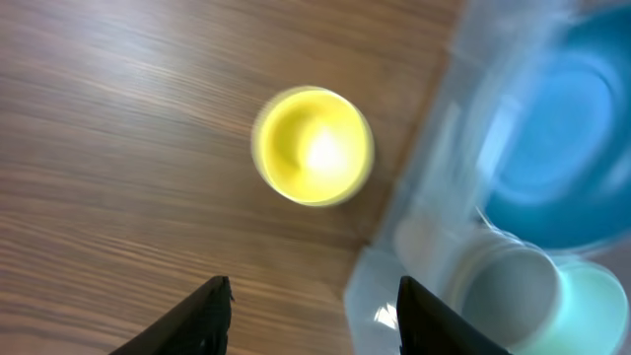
Prompt: Distance of the blue bowl at pixel x=559, y=201 from the gripper fingertips?
Response: about 33.7 centimeters

Prompt: Give me the fingertip distance to the yellow cup at pixel x=312, y=136.
Response: about 21.1 centimeters

